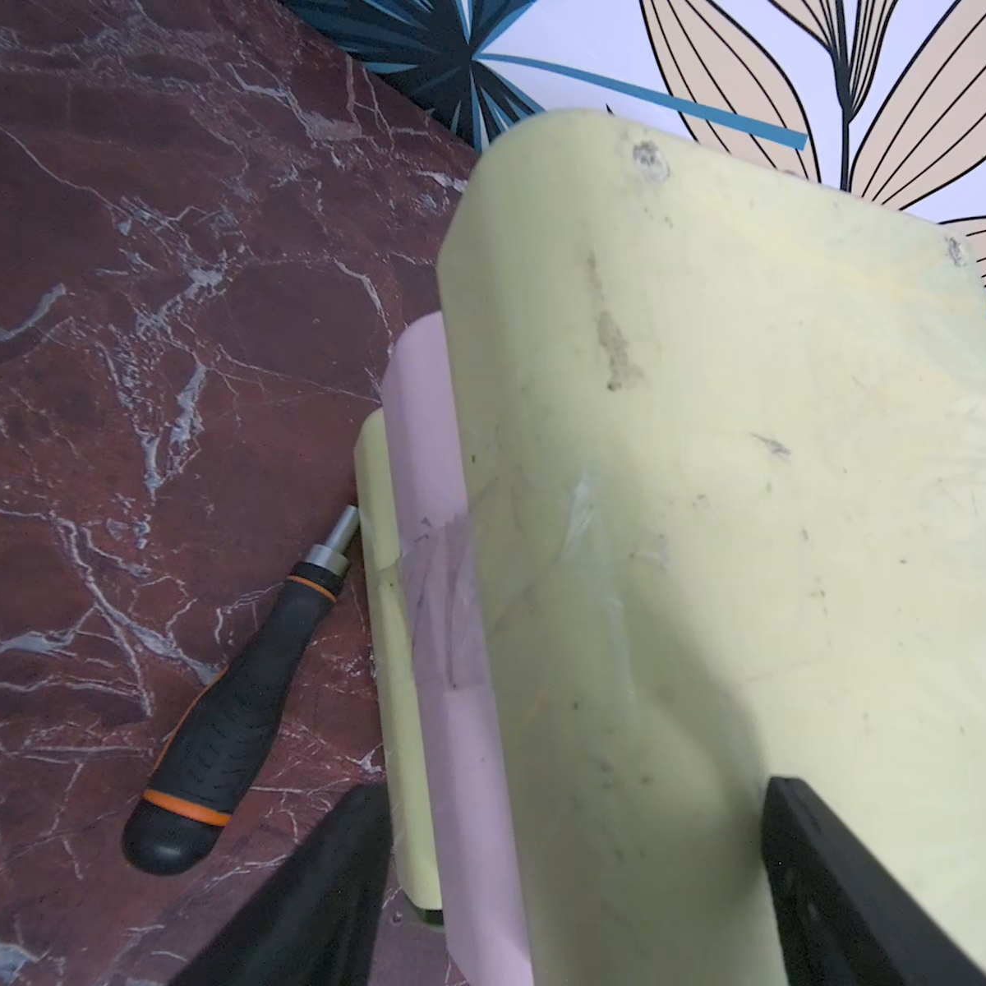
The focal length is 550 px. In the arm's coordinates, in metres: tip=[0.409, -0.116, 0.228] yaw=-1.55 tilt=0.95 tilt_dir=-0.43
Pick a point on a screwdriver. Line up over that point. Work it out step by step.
Screwdriver: pixel (215, 751)
Going straight down, the gripper lands at: (573, 803)
Error right in the image ≈ -0.052 m
Error up in the image ≈ -0.001 m
Image right, in the arm's axes = (cos(yaw), sin(yaw)) = (cos(-1.55), sin(-1.55)) = (0.021, -1.000)
Image up, in the arm's axes = (-sin(yaw), cos(yaw)) = (1.000, 0.021)
Move = error right × image right + error up × image up = -0.052 × (0.021, -1.000) + (-0.001) × (1.000, 0.021) = (-0.002, 0.052) m
Target = tip + move = (0.409, -0.116) + (-0.002, 0.052) = (0.407, -0.064) m
Length of the move = √((-0.002)² + 0.052²) = 0.052 m
Already lined up (within 0.02 m)? 0.052 ≥ 0.02, so no
